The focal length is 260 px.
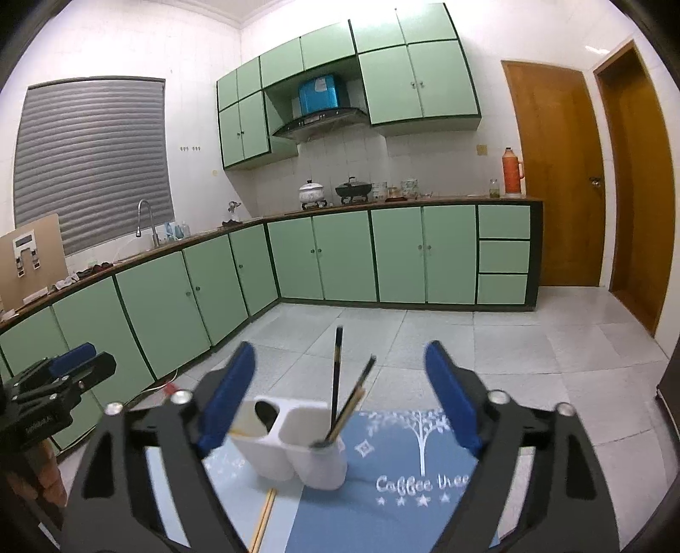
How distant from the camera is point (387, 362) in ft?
4.46

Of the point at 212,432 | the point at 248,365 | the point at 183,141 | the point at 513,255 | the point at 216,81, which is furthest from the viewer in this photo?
the point at 216,81

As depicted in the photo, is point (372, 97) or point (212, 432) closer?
point (212, 432)

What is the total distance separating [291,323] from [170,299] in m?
0.93

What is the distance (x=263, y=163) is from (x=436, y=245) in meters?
1.90

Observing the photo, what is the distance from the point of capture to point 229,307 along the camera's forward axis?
1790mm

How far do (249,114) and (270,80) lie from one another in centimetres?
38.7

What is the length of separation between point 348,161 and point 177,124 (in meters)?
1.67

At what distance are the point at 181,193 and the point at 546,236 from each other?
10.494ft

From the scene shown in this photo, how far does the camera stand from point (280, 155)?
89.16 inches

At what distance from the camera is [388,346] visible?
4.900 feet

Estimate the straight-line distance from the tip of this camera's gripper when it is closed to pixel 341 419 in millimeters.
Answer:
133

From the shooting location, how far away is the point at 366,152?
212.8 centimetres

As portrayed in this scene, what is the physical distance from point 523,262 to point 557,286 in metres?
0.85

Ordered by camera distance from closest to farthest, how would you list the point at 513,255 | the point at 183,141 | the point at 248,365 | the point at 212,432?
the point at 212,432 < the point at 248,365 < the point at 513,255 < the point at 183,141

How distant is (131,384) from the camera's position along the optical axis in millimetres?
1061

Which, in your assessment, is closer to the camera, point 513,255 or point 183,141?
point 513,255

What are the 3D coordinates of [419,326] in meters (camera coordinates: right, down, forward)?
(0.516, 0.318, 1.647)

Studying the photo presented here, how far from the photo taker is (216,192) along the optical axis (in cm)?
225.0

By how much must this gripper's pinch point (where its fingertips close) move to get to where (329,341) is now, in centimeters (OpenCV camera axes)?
(-7.4, 36.7, 151.8)

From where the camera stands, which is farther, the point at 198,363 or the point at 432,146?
the point at 432,146

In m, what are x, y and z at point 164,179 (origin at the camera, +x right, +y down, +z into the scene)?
(-1.490, -0.839, 1.717)

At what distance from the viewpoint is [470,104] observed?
1283mm

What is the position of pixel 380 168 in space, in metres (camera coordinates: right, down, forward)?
(0.345, -0.969, 2.132)

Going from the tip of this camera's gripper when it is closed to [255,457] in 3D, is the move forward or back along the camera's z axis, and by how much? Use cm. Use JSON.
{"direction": "forward", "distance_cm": 14.4}

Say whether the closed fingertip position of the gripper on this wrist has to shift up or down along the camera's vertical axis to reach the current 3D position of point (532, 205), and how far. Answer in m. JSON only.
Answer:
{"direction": "up", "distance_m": 0.498}

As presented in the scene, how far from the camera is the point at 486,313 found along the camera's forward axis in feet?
5.36
